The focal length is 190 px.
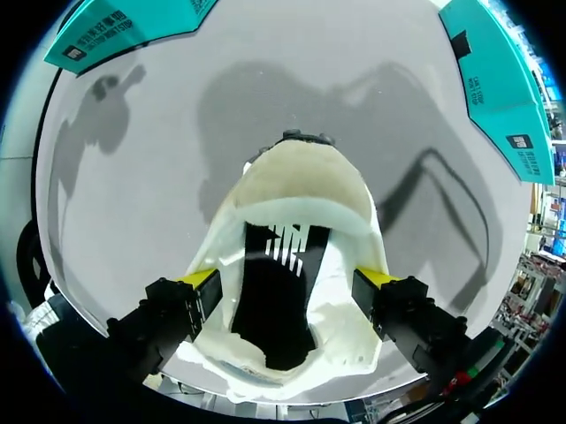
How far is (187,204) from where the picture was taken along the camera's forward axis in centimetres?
16.5

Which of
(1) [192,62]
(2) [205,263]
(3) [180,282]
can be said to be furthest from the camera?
(1) [192,62]

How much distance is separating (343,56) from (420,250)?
9.43 inches

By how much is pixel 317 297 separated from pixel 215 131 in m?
0.169

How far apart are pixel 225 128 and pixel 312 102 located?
8.5cm

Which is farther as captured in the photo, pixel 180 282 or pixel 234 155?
pixel 234 155

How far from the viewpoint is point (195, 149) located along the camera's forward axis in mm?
159

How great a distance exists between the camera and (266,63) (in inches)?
5.89

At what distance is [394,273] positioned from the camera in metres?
0.181

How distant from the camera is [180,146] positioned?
15.8cm

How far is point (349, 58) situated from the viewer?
150 mm

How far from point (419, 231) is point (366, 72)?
0.188 metres

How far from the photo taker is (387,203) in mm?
171

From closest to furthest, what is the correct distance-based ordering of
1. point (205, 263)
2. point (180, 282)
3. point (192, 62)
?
1. point (180, 282)
2. point (205, 263)
3. point (192, 62)

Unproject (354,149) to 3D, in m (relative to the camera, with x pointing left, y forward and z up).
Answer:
(-0.063, 0.163, 0.051)

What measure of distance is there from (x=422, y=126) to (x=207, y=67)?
247 mm

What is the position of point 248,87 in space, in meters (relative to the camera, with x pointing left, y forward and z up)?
(0.037, 0.153, 0.111)

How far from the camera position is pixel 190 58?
0.144 metres

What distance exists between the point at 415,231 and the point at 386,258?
4.6 cm

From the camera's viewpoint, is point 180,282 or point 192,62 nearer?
point 180,282

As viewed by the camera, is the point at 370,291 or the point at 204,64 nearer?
the point at 370,291

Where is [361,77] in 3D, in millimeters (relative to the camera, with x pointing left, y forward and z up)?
(-78, 153, 133)

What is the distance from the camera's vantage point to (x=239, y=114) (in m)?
0.156
